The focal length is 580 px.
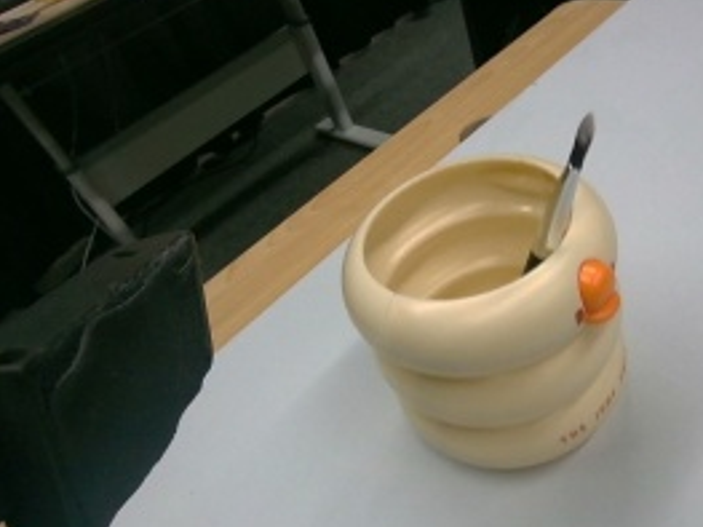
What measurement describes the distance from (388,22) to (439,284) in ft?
7.843

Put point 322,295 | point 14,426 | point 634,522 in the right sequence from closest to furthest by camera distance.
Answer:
1. point 14,426
2. point 634,522
3. point 322,295

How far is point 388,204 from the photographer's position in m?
0.241

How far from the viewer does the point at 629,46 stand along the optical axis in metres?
0.456

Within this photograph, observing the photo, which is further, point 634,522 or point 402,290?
point 402,290

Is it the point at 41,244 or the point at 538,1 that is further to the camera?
the point at 41,244

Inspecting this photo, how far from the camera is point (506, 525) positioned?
0.722ft

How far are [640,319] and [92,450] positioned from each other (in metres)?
0.258

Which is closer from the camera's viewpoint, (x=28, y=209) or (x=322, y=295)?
(x=322, y=295)

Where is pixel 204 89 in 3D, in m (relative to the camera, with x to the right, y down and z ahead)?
(-0.392, -0.474, 1.674)

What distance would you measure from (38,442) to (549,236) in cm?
16.2

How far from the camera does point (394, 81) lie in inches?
85.10

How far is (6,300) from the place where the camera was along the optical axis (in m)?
1.756

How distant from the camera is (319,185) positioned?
5.917 ft

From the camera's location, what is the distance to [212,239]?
179.9 centimetres

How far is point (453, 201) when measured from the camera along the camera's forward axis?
0.252m

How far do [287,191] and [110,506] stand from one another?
1.803m

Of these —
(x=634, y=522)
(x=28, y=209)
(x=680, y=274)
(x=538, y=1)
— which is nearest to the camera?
(x=634, y=522)

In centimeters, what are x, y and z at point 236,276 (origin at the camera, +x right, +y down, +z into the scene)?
(-8.4, 1.0, 45.5)

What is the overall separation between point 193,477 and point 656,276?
25.6 cm

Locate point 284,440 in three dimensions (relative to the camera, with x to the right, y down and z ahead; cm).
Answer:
(-3.2, 8.9, 29.6)

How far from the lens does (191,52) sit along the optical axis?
5.840ft

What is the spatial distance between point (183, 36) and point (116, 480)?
1.867 m
